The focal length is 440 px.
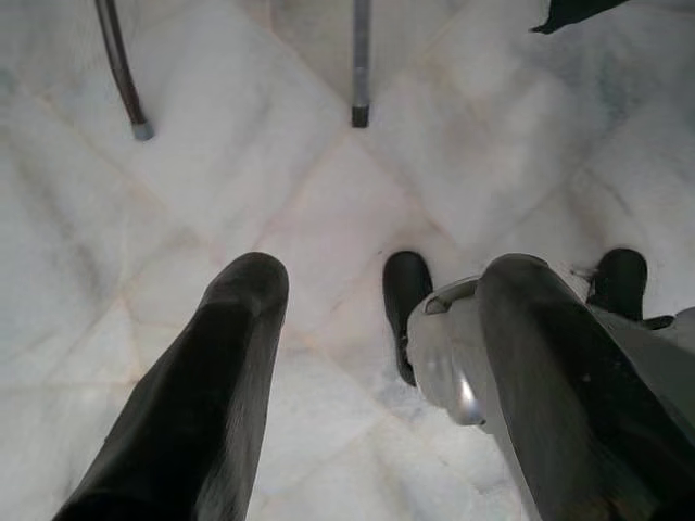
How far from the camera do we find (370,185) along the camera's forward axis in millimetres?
628

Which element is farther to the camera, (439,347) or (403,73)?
(403,73)

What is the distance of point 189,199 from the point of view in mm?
632

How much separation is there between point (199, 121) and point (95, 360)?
15.62 inches

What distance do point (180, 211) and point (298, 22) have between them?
316 millimetres

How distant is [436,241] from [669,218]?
1.121 feet

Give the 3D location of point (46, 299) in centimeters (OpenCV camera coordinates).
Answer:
(-45.3, 5.6, 64.8)

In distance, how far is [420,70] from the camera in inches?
24.12

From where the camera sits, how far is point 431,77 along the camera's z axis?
2.012 ft

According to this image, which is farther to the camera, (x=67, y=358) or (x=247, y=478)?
(x=67, y=358)

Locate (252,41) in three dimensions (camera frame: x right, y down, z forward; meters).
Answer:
(-0.135, -0.311, 0.611)

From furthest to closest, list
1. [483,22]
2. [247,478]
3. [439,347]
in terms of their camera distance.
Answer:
[483,22], [439,347], [247,478]

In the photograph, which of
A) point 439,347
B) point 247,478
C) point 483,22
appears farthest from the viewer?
point 483,22

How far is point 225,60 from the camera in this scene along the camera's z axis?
614 mm

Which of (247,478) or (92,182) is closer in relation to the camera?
(247,478)

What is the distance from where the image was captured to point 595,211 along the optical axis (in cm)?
62.7

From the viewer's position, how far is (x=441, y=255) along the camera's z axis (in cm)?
63.4

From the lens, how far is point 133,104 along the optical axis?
570 mm

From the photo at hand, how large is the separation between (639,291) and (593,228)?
0.351ft

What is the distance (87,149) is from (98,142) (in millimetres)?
19

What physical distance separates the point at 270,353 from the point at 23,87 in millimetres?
745

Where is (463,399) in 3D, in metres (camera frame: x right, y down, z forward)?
(0.067, 0.081, 0.254)

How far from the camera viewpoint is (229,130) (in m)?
0.623
